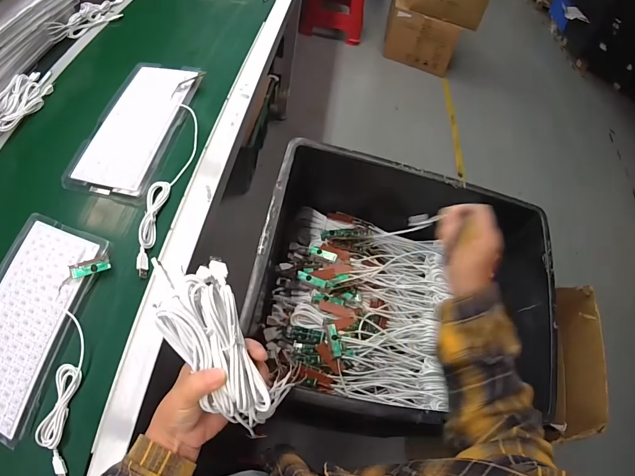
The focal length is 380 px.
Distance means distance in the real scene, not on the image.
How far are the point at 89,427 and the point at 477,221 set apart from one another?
0.52m

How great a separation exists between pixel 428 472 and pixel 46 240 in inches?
22.31

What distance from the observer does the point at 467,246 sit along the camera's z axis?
395 mm

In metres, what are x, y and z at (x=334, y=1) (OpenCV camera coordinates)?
(0.155, -1.416, 1.989)

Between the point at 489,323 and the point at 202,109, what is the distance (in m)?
0.57

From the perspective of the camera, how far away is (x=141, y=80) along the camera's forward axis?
0.65 meters

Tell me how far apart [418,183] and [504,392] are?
1.959ft

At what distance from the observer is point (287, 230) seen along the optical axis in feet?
2.52

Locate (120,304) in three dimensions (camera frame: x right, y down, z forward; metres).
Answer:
(-0.255, 0.092, 0.449)

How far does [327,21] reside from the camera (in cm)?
209.3

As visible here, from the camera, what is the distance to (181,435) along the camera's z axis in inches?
12.15

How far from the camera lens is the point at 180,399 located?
0.973 feet

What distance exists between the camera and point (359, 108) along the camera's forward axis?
190.0cm

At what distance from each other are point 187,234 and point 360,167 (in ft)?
1.50

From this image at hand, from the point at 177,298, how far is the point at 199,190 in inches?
11.02

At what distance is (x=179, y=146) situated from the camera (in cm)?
58.2

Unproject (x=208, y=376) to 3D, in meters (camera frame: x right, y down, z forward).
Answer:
(-0.085, 0.115, 0.288)

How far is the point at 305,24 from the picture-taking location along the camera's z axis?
6.841ft
